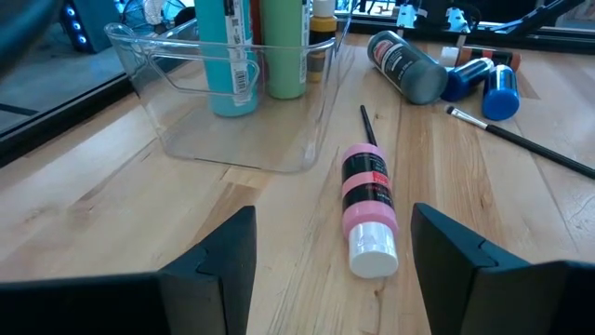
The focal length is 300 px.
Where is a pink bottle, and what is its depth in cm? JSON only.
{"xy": [370, 228], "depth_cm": 17.6}
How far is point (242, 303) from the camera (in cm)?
8.0
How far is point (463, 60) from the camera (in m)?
0.43
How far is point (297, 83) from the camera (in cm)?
20.8
